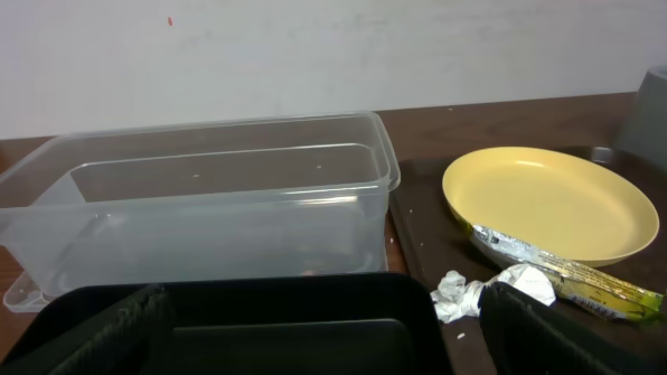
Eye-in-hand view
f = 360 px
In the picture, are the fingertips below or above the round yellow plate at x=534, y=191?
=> below
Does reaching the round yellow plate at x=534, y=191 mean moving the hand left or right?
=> right
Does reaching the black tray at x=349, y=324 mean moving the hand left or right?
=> right
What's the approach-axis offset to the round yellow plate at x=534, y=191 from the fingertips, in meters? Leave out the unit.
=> 0.266
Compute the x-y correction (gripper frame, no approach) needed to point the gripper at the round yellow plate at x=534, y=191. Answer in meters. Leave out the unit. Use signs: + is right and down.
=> 0.223, 0.113
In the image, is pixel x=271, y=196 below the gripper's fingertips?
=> no
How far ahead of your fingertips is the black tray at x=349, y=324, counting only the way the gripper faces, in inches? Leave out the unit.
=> 4.8
